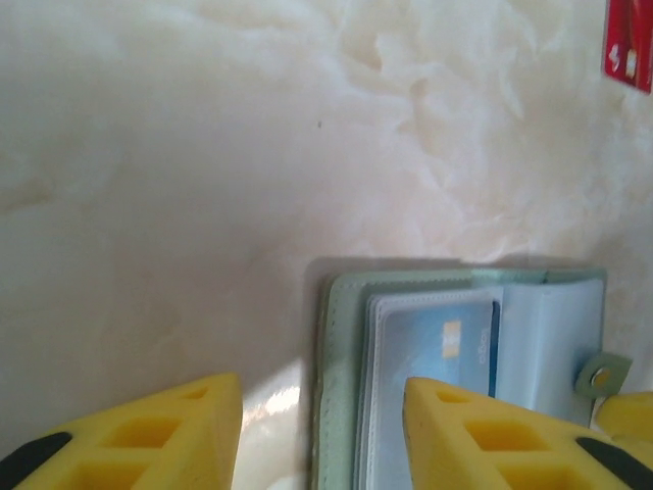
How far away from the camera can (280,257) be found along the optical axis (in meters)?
0.10

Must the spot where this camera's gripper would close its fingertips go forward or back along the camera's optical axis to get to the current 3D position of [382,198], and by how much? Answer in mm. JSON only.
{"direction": "forward", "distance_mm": 21}

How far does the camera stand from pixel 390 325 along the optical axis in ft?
0.36

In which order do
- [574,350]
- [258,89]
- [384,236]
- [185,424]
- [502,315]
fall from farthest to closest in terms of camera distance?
[574,350], [502,315], [384,236], [258,89], [185,424]

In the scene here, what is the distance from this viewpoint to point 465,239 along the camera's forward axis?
137 millimetres

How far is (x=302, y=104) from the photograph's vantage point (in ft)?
0.33

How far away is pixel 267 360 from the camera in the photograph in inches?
3.93

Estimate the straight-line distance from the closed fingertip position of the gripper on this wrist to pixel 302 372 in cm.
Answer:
1.3

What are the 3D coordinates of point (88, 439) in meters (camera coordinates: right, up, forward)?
(-0.036, -0.030, 0.062)

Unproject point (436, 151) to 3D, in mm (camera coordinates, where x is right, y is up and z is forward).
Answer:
(36, 30, 125)

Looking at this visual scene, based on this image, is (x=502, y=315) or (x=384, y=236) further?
(x=502, y=315)

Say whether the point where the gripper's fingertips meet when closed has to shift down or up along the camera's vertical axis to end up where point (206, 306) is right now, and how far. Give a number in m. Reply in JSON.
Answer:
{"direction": "up", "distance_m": 0.021}

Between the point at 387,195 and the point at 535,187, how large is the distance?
7.7cm

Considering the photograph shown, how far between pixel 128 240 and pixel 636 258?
0.25 m

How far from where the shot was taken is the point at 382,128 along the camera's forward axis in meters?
0.11

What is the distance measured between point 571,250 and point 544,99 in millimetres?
67

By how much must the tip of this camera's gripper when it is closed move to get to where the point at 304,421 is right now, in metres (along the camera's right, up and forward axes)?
(-0.005, -0.012, 0.014)

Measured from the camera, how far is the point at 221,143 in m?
0.09

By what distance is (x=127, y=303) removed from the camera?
0.267ft

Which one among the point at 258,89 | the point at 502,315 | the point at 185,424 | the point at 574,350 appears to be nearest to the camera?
the point at 185,424

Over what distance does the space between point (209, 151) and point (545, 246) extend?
14.1 centimetres

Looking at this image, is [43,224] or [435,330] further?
[435,330]

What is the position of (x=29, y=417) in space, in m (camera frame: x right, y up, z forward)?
(-0.054, -0.031, 0.074)

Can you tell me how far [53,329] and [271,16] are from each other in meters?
0.08

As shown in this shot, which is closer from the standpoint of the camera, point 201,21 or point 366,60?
point 201,21

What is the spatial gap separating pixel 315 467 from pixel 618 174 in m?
0.20

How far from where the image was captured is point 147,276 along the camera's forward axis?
0.273ft
